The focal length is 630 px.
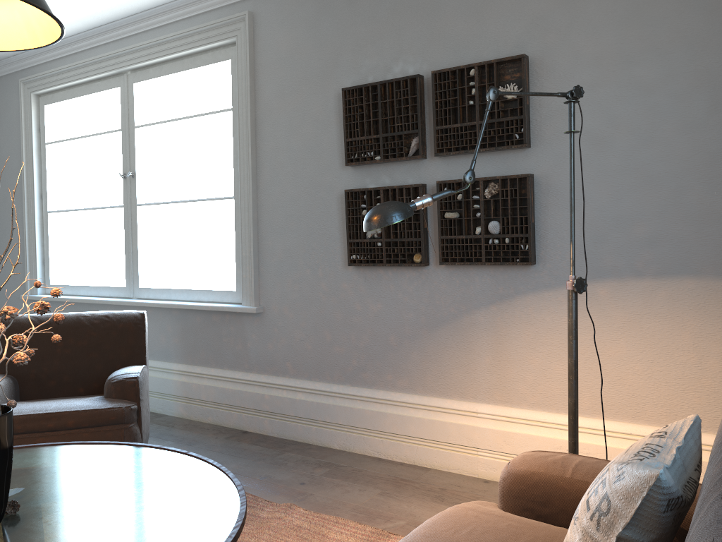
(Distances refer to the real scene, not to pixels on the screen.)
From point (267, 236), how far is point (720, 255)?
7.83 ft

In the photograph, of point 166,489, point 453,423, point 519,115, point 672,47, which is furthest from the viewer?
point 453,423

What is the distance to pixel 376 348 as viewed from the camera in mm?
3387

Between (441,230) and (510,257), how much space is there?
378 mm

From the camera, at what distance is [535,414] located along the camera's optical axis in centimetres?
290

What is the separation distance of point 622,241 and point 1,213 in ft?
16.8

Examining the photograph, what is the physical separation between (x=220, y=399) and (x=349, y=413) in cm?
100

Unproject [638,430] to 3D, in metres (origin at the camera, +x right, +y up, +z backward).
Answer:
(1.18, -0.70, -2.66)

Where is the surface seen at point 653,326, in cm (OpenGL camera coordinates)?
(123, -25, -262)

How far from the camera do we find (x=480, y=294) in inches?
120

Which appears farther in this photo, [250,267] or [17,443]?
[250,267]

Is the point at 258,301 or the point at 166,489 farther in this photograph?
the point at 258,301

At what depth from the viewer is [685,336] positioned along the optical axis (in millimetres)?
2559

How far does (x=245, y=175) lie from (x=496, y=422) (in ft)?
6.77

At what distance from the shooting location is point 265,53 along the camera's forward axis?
3.74 m

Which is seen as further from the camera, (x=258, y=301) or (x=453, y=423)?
(x=258, y=301)

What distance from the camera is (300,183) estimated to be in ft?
11.9

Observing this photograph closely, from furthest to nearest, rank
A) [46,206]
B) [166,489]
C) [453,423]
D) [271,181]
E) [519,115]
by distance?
[46,206] → [271,181] → [453,423] → [519,115] → [166,489]

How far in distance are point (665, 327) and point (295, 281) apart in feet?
6.49

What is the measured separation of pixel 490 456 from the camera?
3.00 metres

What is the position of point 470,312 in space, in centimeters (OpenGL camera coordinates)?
(54, -22, -308)

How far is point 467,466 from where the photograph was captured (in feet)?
10.1

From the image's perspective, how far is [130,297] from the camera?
463 centimetres
